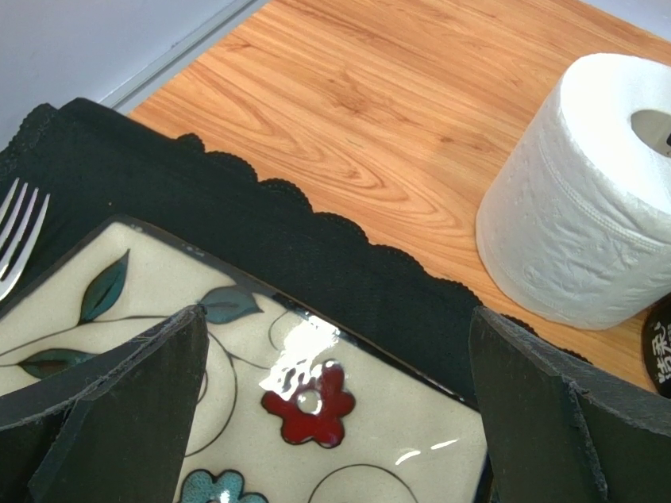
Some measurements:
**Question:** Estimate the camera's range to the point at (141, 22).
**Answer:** 38.3 cm

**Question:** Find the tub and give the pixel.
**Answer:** Not visible

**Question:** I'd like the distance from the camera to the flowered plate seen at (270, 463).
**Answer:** 21.0 cm

